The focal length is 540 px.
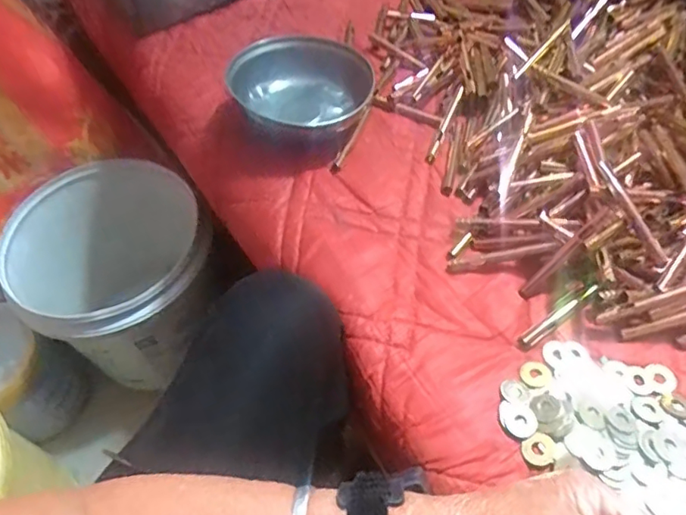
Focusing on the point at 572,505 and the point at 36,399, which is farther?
the point at 36,399

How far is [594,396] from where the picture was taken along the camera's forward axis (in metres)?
0.380

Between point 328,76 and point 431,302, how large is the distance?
28.3cm

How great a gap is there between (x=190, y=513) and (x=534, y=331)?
0.897 feet

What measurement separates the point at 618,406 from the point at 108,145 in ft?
3.138

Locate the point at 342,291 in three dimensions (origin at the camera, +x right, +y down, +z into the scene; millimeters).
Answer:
(0, 28, 432)

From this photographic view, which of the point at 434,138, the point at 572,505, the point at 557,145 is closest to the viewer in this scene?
the point at 572,505

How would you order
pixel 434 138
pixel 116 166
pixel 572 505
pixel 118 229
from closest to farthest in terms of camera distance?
pixel 572 505 → pixel 434 138 → pixel 116 166 → pixel 118 229

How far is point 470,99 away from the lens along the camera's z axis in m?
0.536

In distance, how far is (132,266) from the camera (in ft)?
3.484

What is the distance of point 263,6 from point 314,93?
0.649 feet

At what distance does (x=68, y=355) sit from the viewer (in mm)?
812

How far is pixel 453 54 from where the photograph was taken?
55.6 centimetres

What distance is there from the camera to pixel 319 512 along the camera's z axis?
278 mm

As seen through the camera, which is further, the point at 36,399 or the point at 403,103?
the point at 36,399

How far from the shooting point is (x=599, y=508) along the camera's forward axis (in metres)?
0.264

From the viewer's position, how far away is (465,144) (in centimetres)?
50.9

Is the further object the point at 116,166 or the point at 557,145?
the point at 116,166

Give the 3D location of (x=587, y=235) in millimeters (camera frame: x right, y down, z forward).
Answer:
(184, -16, 404)

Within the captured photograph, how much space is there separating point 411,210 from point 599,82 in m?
0.214

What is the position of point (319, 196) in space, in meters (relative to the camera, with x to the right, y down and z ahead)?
(-0.021, -0.055, 0.487)

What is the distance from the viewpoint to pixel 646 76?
510 mm

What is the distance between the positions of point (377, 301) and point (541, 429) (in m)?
0.148
